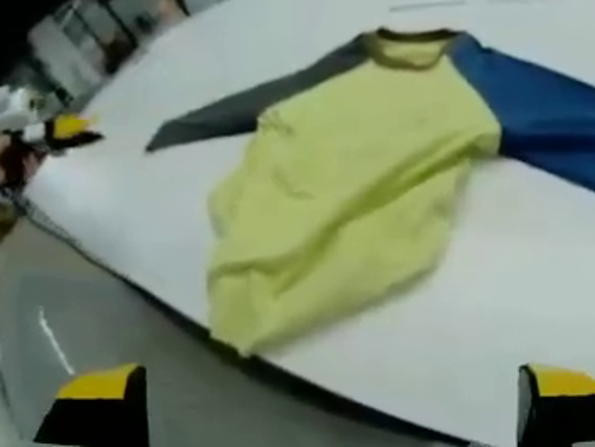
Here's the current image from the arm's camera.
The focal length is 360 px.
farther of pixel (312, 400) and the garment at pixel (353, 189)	The garment at pixel (353, 189)
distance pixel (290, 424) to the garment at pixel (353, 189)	19.5cm
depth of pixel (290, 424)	22.7cm
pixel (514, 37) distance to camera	34.3cm
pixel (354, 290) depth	25.3cm
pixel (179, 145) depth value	58.3cm
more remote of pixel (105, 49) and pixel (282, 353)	Pixel (105, 49)
